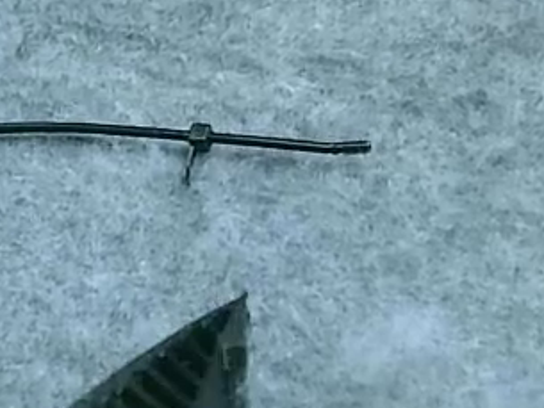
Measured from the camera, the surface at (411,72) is 16.3 cm away.
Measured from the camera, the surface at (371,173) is 15.9 cm away.
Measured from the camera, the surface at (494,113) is 15.9 cm away.
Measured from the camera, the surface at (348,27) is 16.8 cm away.
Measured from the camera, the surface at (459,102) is 16.0 cm away.
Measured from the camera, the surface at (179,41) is 17.2 cm away.
